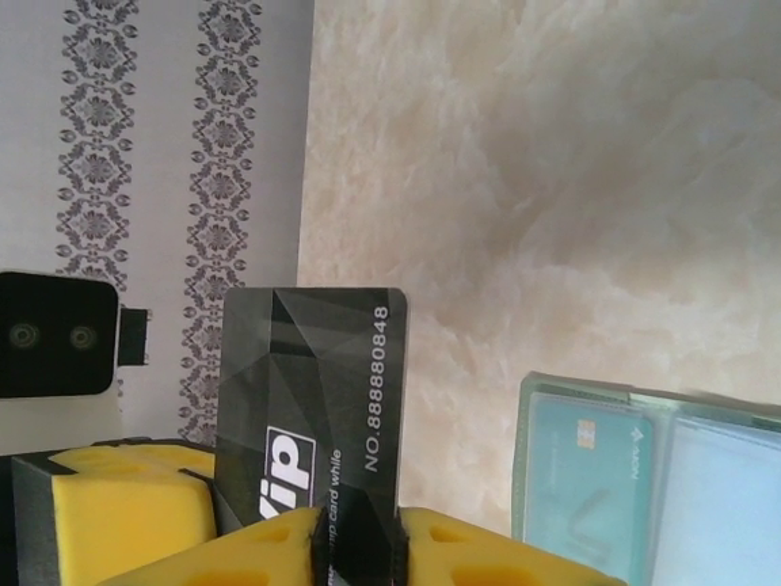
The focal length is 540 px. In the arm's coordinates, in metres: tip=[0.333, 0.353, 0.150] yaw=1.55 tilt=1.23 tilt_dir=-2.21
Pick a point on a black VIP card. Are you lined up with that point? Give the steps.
Black VIP card: at (311, 376)
Spot straight below the gripper: (361, 533)
Gap right in the image ≈ -0.005 m
Gap up in the image ≈ 0.028 m
Image right, in the arm's axes = (cos(yaw), sin(yaw)) = (cos(1.55), sin(1.55)) = (0.021, 1.000)
Image up, in the arm's axes = (-sin(yaw), cos(yaw)) = (-1.000, 0.021)
Move = gap right * image right + gap up * image up = -0.005 * (0.021, 1.000) + 0.028 * (-1.000, 0.021) = (-0.028, -0.004) m
Target = tip + move = (0.333, 0.353) + (-0.028, -0.004) = (0.305, 0.349) m
Length of the move = sqrt((-0.028)^2 + (-0.004)^2) = 0.028 m
Lined up (within 0.02 m)? 0.028 >= 0.02, so no
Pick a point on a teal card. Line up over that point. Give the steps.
Teal card: at (591, 448)
Spot straight below the gripper: (361, 533)
Gap right in the image ≈ -0.070 m (measured in the arm's xy plane; from this camera angle, the point appears right of the landing spot)
Gap up in the image ≈ 0.005 m
Image right, in the arm's axes = (cos(yaw), sin(yaw)) = (cos(1.55), sin(1.55)) = (0.021, 1.000)
Image up, in the arm's axes = (-sin(yaw), cos(yaw)) = (-1.000, 0.021)
Move = gap right * image right + gap up * image up = -0.070 * (0.021, 1.000) + 0.005 * (-1.000, 0.021) = (-0.006, -0.070) m
Target = tip + move = (0.333, 0.353) + (-0.006, -0.070) = (0.327, 0.283) m
Length of the move = sqrt((-0.006)^2 + (-0.070)^2) = 0.070 m
Lined up before moving (within 0.02 m)? 0.070 >= 0.02, so no
